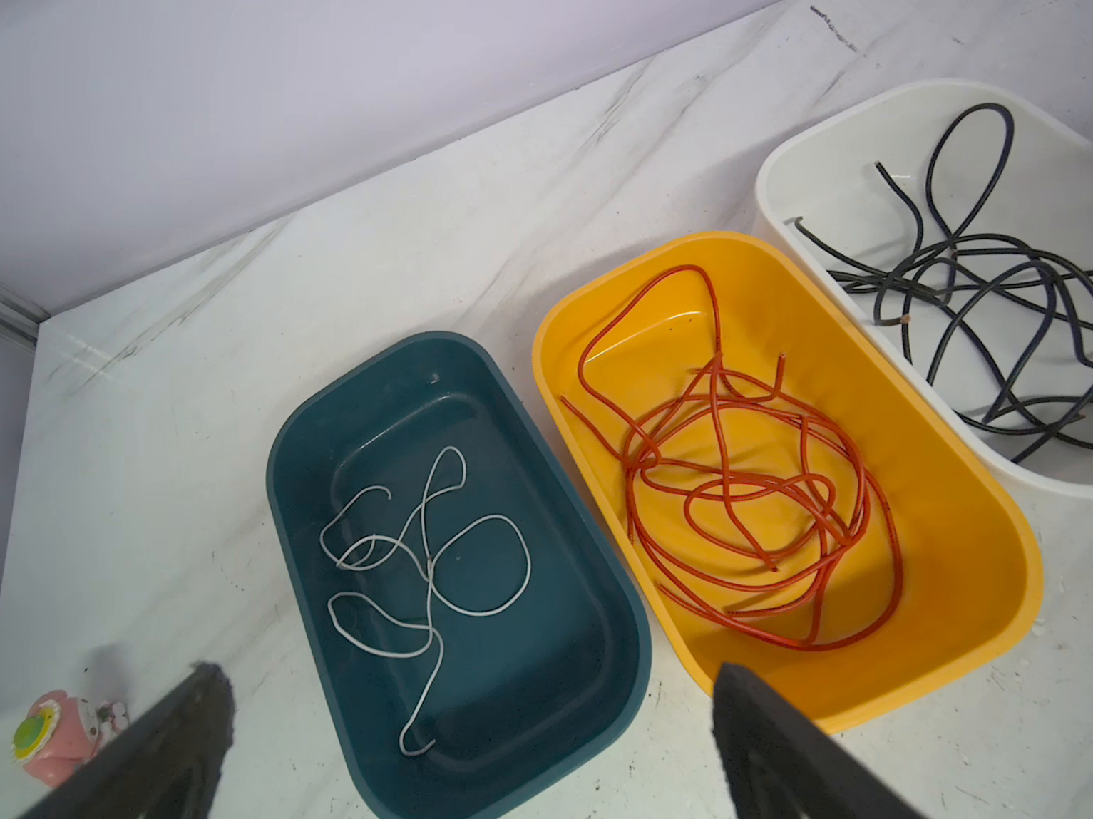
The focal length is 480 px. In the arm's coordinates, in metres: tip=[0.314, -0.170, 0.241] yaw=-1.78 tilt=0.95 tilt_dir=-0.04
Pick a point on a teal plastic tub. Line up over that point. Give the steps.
Teal plastic tub: pixel (539, 690)
Spot straight below the gripper: (555, 687)
Offset right in the picture ≈ -0.010 m
Offset up in the picture ≈ -0.001 m
Picture right, in the arm's axes = (cos(yaw), sin(yaw)) = (cos(-1.78), sin(-1.78)) = (-0.208, -0.978)
Picture up, in the arm's axes = (-sin(yaw), cos(yaw)) = (0.978, -0.208)
Move = offset right × picture right + offset up × picture up = -0.010 × (-0.208, -0.978) + (-0.001) × (0.978, -0.208) = (0.001, 0.010) m
Goal = tip + move = (0.314, -0.170) + (0.001, 0.010) = (0.315, -0.160) m
Distance to move = √(0.001² + 0.010²) = 0.010 m
Already lined up (within 0.02 m)? 0.010 < 0.02, so yes
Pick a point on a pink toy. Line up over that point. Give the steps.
Pink toy: pixel (63, 732)
Spot straight below the gripper: (555, 687)
Offset right in the picture ≈ -0.298 m
Offset up in the picture ≈ -0.020 m
Picture right, in the arm's axes = (cos(yaw), sin(yaw)) = (cos(-1.78), sin(-1.78)) = (-0.208, -0.978)
Picture up, in the arm's axes = (-sin(yaw), cos(yaw)) = (0.978, -0.208)
Move = offset right × picture right + offset up × picture up = -0.298 × (-0.208, -0.978) + (-0.020) × (0.978, -0.208) = (0.042, 0.296) m
Goal = tip + move = (0.314, -0.170) + (0.042, 0.296) = (0.356, 0.126) m
Distance to move = √(0.042² + 0.296²) = 0.299 m
Already lined up (within 0.02 m)? 0.299 ≥ 0.02, so no
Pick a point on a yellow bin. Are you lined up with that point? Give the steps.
Yellow bin: pixel (971, 554)
Spot straight below the gripper: (555, 687)
Offset right in the picture ≈ 0.206 m
Offset up in the picture ≈ 0.051 m
Picture right, in the arm's axes = (cos(yaw), sin(yaw)) = (cos(-1.78), sin(-1.78)) = (-0.208, -0.978)
Picture up, in the arm's axes = (-sin(yaw), cos(yaw)) = (0.978, -0.208)
Move = offset right × picture right + offset up × picture up = 0.206 × (-0.208, -0.978) + 0.051 × (0.978, -0.208) = (0.007, -0.212) m
Goal = tip + move = (0.314, -0.170) + (0.007, -0.212) = (0.321, -0.382) m
Distance to move = √(0.007² + (-0.212)²) = 0.212 m
Lined up (within 0.02 m)? 0.212 ≥ 0.02, so no
